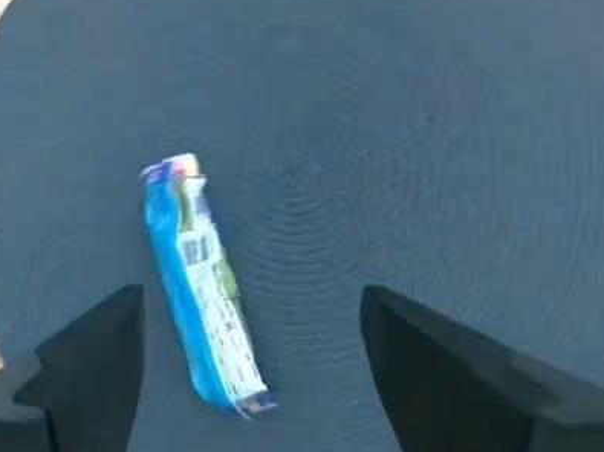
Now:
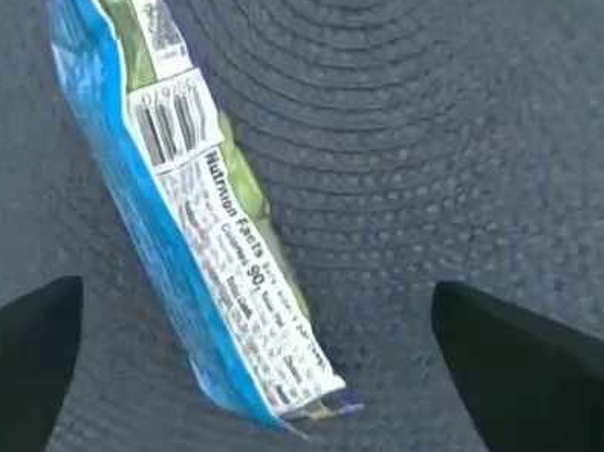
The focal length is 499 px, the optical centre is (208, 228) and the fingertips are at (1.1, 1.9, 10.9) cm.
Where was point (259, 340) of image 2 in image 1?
[225, 358]
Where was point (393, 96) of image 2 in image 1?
[307, 248]
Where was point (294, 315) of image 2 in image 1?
[244, 348]
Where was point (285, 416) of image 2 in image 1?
[237, 403]
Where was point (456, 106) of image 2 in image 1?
[336, 255]
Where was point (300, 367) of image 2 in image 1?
[244, 373]
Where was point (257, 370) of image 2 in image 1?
[223, 374]
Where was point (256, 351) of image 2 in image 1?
[223, 364]
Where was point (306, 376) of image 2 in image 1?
[247, 379]
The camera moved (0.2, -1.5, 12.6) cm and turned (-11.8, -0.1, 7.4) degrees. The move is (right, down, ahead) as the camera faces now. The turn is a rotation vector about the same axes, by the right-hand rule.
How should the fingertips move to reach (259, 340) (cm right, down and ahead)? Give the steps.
In image 1: (225, 358)
Lens distortion: small
With the camera's turn undone = (225, 358) rotated by (11.8, 0.1, -7.4) degrees = (235, 250)
Disparity in y = 250 - 340 = -90 px
Pixels from centre = 250 - 228 = 22 px
Depth = (focal length * move down - pixels from centre * move ahead) / disparity = (499 * (-1.5) - 22 * 12.6) / (-90) = (-748.5 - 277.2) / (-90) = -1025.7 / (-90) = 11.4 cm
Right of the camera = (x - centre x) * depth / focal length = (259 - 208) * 11.4 / 499 = 1.2 cm
Down from the camera = (y - centre y) * depth / focal length = (340 - 228) * 11.4 / 499 = 2.6 cm
Offset = (right, down, depth) - fingertips = (1.2, 2.6, 11.4) - (1.1, 1.9, 10.9) = (0.1, 0.7, 0.5) cm
Would the fingertips close on that exact spot? yes
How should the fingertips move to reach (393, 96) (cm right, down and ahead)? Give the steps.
In image 1: (307, 248)
Lens distortion: small
With the camera's turn undone = (307, 248) rotated by (11.8, 0.1, -7.4) degrees = (305, 131)
Disparity in x = 305 - 393 = -88 px
Pixels from centre = 305 - 208 = 97 px
Depth = (focal length * move right - pixels from centre * move ahead) / disparity = (499 * 0.2 - 97 * 12.6) / (-88) = (99.8 - 1222.2) / (-88) = -1122.4 / (-88) = 12.8 cm
Right of the camera = (x - centre x) * depth / focal length = (393 - 208) * 12.8 / 499 = 4.7 cm
Down from the camera = (y - centre y) * depth / focal length = (96 - 228) * 12.8 / 499 = -3.4 cm
Offset = (right, down, depth) - fingertips = (4.7, -3.4, 12.8) - (1.1, 1.9, 10.9) = (3.6, -5.3, 1.9) cm
Would the fingertips close on that exact spot? no
